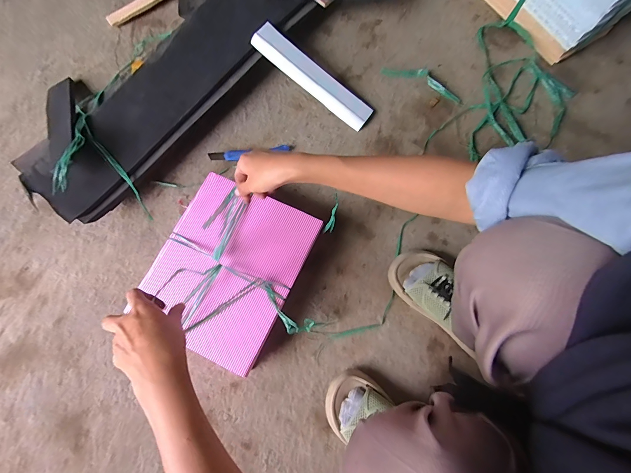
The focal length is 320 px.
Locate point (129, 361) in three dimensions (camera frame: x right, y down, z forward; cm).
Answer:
(-17.2, 11.5, 29.5)

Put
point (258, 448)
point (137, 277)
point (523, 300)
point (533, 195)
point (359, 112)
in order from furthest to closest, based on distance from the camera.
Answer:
point (359, 112)
point (137, 277)
point (258, 448)
point (533, 195)
point (523, 300)

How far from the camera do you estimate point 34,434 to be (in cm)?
54.8

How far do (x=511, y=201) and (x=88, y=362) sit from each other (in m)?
0.71

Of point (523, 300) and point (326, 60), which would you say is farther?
point (326, 60)

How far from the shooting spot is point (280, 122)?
69.6cm

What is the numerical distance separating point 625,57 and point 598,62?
0.08 meters

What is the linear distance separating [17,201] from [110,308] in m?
0.30

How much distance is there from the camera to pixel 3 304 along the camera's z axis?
60.8cm

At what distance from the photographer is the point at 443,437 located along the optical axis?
217 mm

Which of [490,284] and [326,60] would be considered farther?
[326,60]

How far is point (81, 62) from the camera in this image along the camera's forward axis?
28.11 inches

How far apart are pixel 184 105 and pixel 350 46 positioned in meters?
0.40

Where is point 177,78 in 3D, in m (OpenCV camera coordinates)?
(-0.280, -0.322, 0.649)

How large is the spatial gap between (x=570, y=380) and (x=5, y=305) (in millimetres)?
853

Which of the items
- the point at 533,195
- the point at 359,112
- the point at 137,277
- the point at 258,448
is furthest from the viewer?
the point at 359,112

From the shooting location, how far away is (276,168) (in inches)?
14.74

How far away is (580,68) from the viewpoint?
74.3 centimetres

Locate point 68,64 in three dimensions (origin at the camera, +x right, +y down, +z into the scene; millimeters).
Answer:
(-555, -387, 718)

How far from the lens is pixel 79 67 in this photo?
712 mm

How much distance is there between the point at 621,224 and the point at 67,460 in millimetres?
805

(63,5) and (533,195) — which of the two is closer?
(533,195)

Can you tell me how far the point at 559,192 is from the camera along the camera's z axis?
0.813 ft
